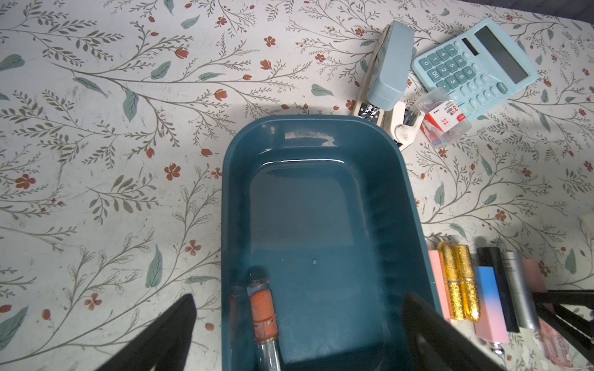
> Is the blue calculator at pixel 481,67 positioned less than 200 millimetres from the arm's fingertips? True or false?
False
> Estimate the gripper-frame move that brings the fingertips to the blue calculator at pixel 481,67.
Right by 283 millimetres / up by 96 millimetres / forward by 297 millimetres
